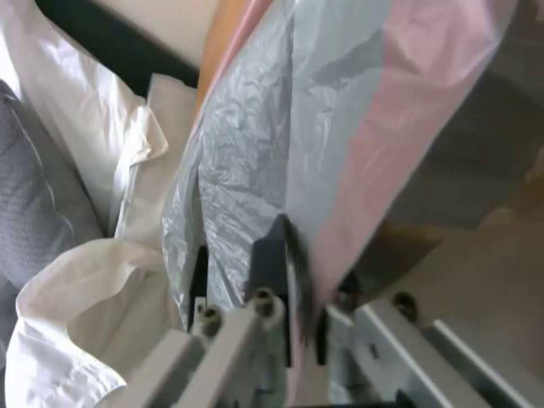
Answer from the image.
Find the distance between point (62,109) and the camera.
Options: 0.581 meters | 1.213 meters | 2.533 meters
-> 0.581 meters
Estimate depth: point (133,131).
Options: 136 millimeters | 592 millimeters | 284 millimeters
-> 592 millimeters
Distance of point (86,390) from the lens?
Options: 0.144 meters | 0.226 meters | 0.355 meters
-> 0.355 meters
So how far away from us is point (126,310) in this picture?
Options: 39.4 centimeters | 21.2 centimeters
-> 39.4 centimeters
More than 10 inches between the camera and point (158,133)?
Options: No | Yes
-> Yes
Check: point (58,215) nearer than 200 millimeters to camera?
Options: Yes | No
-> No
